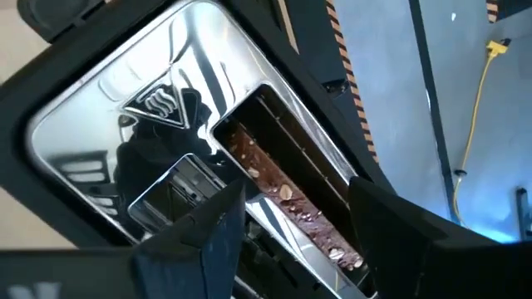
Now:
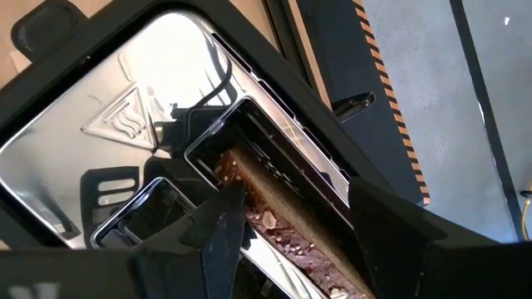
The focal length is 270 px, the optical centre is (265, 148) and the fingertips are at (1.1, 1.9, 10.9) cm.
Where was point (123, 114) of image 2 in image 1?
[156, 95]
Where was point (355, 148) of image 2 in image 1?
[350, 130]
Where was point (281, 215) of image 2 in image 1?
[295, 188]
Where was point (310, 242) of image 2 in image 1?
[318, 211]
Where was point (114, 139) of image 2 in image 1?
[148, 118]
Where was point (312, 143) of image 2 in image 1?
[316, 123]
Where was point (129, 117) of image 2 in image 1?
[162, 98]
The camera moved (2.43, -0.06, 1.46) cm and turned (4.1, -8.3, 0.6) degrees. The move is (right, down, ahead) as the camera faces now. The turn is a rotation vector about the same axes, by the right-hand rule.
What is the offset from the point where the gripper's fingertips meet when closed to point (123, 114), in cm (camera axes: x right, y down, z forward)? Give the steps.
Same point in image 1: (156, 95)
Lens distortion: small
With the camera's turn undone = (156, 95) rotated by (-4.1, 8.3, -0.6) degrees = (200, 118)
Disparity in x = 200 - 123 = 77 px
Pixels from centre = 200 - 265 = -65 px
Depth = (focal length * move right - pixels from centre * move ahead) / disparity = (270 * 2.43 - (-65) * 1.46) / 77 = (656.1 - (-94.9)) / 77 = 751 / 77 = 9.8 cm
Right of the camera = (x - centre x) * depth / focal length = (123 - 265) * 9.8 / 270 = -5.2 cm
Down from the camera = (y - centre y) * depth / focal length = (114 - 148) * 9.8 / 270 = -1.2 cm
From the fingertips = (right, down, depth) - fingertips = (-5.2, -1.2, 9.8) - (1.1, 1.9, 10.9) = (-6.3, -3.1, -1.1) cm
Would the fingertips close on that exact spot? no
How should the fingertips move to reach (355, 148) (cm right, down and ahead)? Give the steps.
Same point in image 1: (350, 130)
Lens distortion: small
With the camera's turn undone = (350, 130) rotated by (-4.1, 8.3, -0.6) degrees = (395, 148)
Disparity in x = 395 - 355 = 40 px
Pixels from centre = 395 - 265 = 130 px
Depth = (focal length * move right - pixels from centre * move ahead) / disparity = (270 * 2.43 - 130 * 1.46) / 40 = (656.1 - 189.8) / 40 = 466.3 / 40 = 11.7 cm
Right of the camera = (x - centre x) * depth / focal length = (355 - 265) * 11.7 / 270 = 3.9 cm
Down from the camera = (y - centre y) * depth / focal length = (148 - 148) * 11.7 / 270 = 0.0 cm
From the fingertips = (right, down, depth) - fingertips = (3.9, 0.0, 11.7) - (1.1, 1.9, 10.9) = (2.8, -1.9, 0.8) cm
Would the fingertips close on that exact spot? maybe
